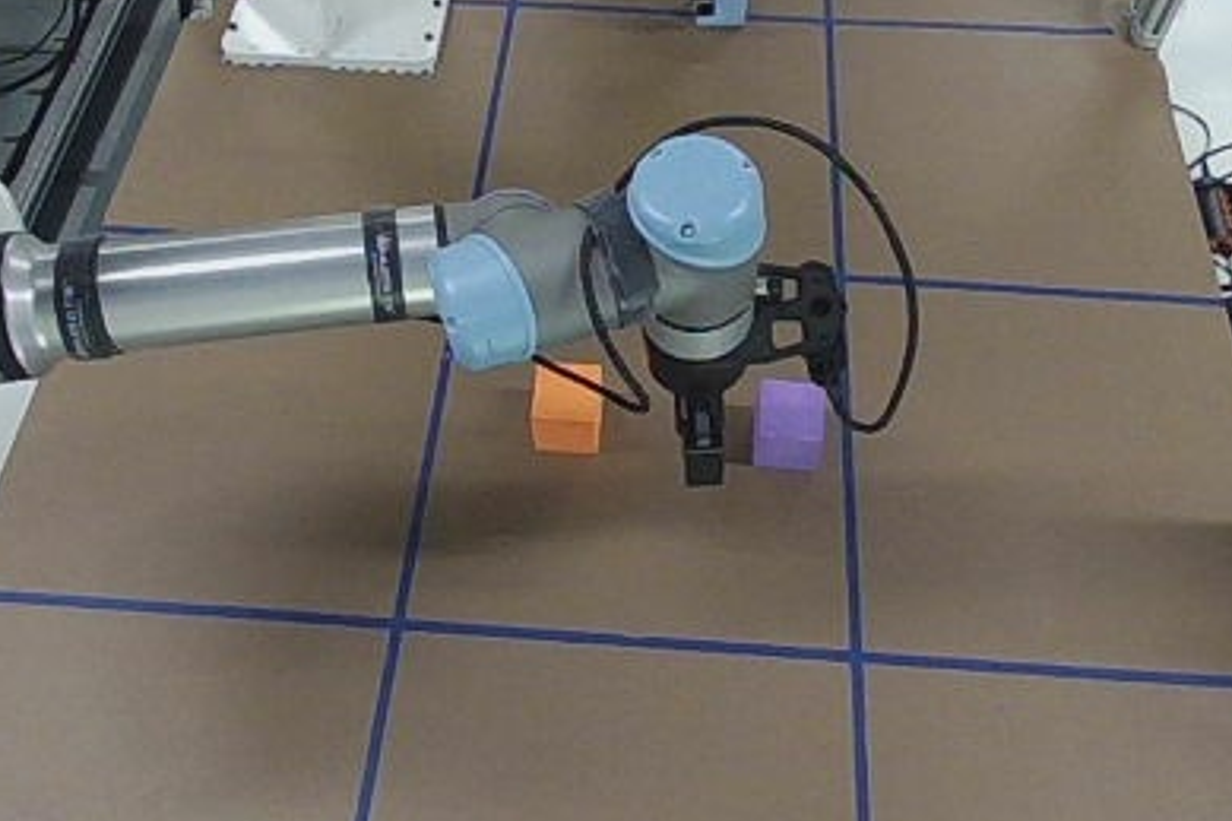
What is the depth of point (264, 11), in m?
1.448
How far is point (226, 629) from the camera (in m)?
1.017
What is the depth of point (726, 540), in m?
1.063
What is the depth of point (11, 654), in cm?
100.5
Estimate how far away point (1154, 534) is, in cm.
106.9
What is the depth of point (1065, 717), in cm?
97.7
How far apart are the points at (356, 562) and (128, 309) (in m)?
0.406
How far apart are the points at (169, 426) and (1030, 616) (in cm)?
81.9
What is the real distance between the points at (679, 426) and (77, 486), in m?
0.615
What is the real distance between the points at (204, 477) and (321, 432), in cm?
11.4
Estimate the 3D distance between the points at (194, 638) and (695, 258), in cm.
63.5
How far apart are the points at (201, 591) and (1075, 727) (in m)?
0.759
